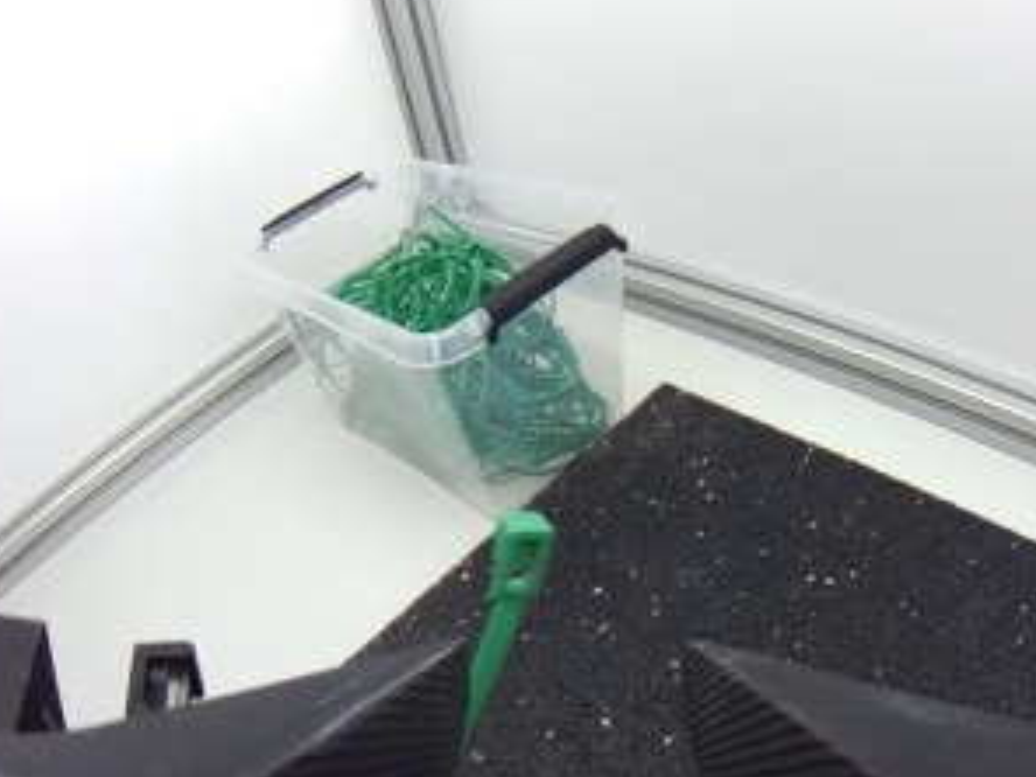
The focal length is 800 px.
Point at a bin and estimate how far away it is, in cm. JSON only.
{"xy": [484, 397], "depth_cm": 49.2}
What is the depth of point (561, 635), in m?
0.47
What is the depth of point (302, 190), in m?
0.73
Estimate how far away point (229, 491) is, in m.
0.63
